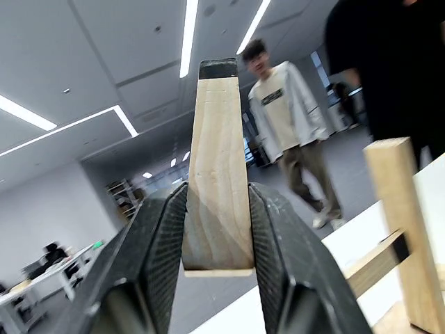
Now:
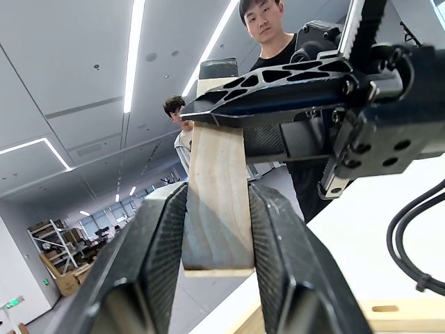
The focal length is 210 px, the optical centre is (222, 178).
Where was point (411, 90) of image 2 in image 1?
moved
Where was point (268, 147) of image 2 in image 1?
moved
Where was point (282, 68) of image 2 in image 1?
moved
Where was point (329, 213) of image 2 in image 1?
[425, 180]
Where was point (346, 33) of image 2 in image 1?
out of view
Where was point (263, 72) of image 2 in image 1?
moved
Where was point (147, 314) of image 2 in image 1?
on the gripper
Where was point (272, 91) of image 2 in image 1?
moved
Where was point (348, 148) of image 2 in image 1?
moved
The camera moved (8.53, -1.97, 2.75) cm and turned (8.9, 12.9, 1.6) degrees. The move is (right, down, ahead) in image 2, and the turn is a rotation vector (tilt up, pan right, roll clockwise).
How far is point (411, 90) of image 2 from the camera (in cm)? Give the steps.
Same point in image 1: it moved, so can't triangulate
Depth ≈ 9.8 cm
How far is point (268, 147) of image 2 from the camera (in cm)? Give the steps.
Same point in image 1: it moved, so can't triangulate
Depth ≈ 14.4 cm
